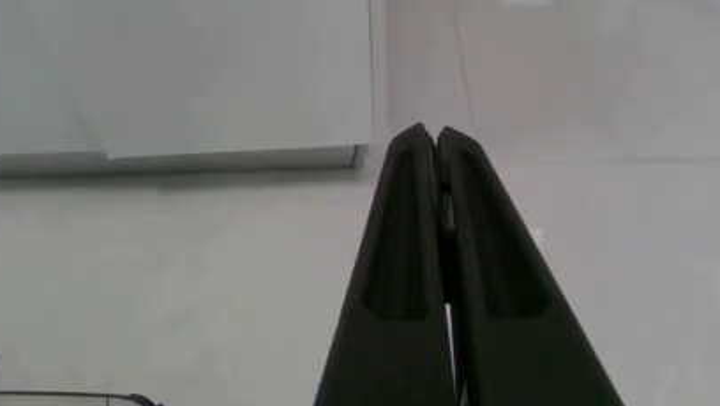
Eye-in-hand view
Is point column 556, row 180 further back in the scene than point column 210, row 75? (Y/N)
Y.

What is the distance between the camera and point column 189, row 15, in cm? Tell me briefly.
Maybe 63.5 centimeters.

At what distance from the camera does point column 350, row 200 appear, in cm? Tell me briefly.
Somewhere near 87.7 centimeters.

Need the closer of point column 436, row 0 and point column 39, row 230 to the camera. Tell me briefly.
Looks like point column 39, row 230.

